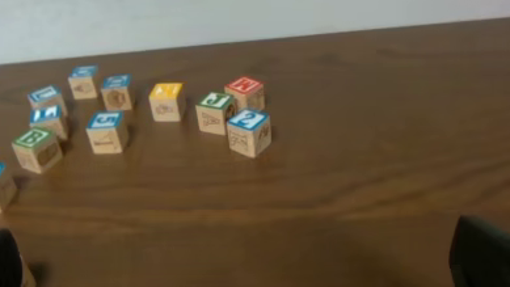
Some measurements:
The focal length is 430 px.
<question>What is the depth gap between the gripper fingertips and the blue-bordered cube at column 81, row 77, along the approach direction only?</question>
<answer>Counting only the direction the gripper points, the blue-bordered cube at column 81, row 77 is ahead of the jaw tips by 0.400 metres.</answer>
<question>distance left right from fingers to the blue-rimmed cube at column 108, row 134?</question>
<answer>In the left-right direction, the blue-rimmed cube at column 108, row 134 is displaced from the claw by 0.113 metres to the left.</answer>
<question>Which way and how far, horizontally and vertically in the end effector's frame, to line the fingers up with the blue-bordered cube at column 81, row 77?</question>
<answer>The in-plane displacement from the gripper axis to the blue-bordered cube at column 81, row 77 amounts to 0.173 metres to the left and 0.106 metres down.</answer>
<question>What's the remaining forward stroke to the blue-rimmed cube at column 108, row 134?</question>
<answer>Looking down the gripper's axis, the fingertips are behind the blue-rimmed cube at column 108, row 134 by 0.284 metres.</answer>
